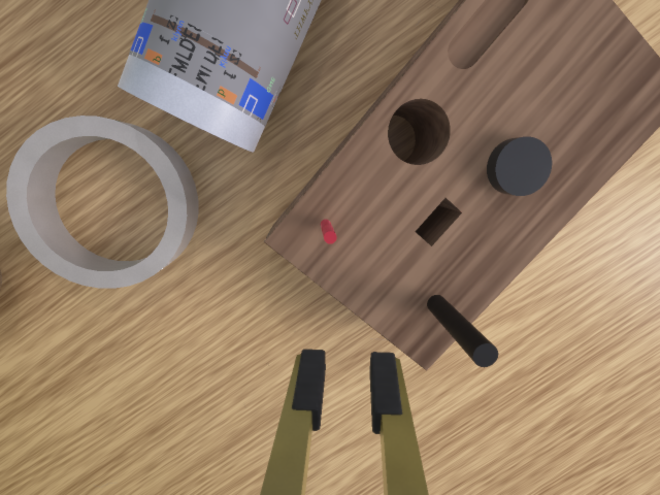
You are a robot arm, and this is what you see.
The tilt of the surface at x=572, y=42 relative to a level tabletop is 0°.
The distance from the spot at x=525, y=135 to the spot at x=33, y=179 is 26.2 cm.
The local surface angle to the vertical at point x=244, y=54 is 56°.
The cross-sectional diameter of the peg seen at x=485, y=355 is 1.0 cm.
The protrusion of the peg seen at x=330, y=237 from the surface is 3.5 cm.
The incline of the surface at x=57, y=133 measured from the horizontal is 0°.
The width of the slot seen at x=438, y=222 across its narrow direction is 1.2 cm.
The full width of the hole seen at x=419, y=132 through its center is 3.0 cm.
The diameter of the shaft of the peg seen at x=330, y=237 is 0.5 cm.
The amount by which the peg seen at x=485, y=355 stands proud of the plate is 5.5 cm.
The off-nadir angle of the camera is 13°.
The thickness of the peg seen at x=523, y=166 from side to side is 2.8 cm.
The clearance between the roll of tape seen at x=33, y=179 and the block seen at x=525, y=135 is 4.8 cm.
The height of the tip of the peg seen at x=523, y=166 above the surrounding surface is 0.9 cm.
